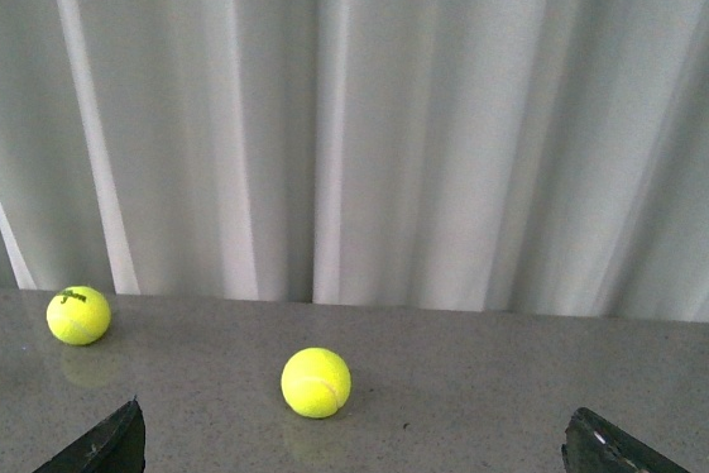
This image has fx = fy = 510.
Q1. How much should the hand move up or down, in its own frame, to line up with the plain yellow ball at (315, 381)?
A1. down by 0.223 metres

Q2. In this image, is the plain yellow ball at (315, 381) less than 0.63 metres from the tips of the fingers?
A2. yes

